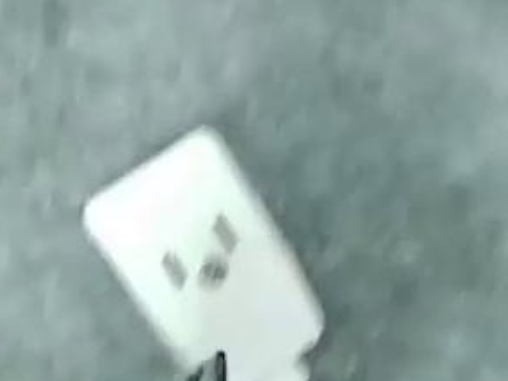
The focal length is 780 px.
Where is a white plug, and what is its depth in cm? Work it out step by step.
Position in the image: (183, 227)
Endpoints: (152, 325), (283, 239)
Span in the image = sqrt((283 - 152)^2 + (325 - 239)^2) = 157 px
Actual span: about 3.2 cm
Depth = focal length * actual span / span in the image = 780 * 3.2 / 157 = 15.9 cm
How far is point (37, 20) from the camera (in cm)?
16.9
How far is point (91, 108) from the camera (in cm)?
17.1
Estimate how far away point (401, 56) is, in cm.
18.9
